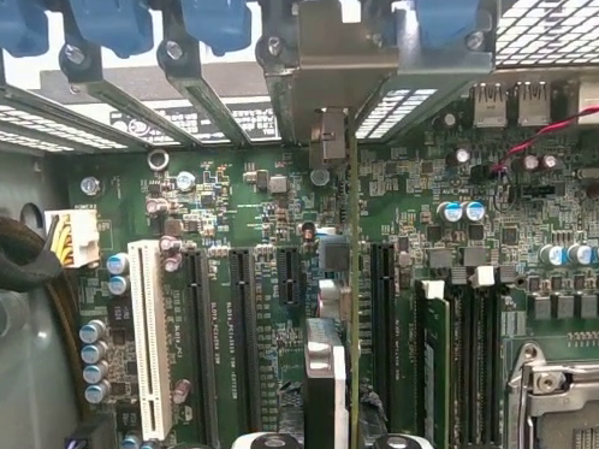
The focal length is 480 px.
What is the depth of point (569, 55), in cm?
15.7
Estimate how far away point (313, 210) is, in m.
0.208
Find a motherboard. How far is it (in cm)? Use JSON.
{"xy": [282, 217], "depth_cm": 20.8}
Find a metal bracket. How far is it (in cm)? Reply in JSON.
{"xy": [340, 65], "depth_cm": 9.6}
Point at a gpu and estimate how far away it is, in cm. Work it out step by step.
Pixel: (327, 426)
Edges: (304, 426), (348, 426)
Size in pixels = 348 − 304 = 44 px
Real size ≈ 1.1 cm
Depth = focal length × real size ÷ size in pixels = 480 × 1.1 ÷ 44 = 12.0 cm
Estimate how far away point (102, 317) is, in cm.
21.1
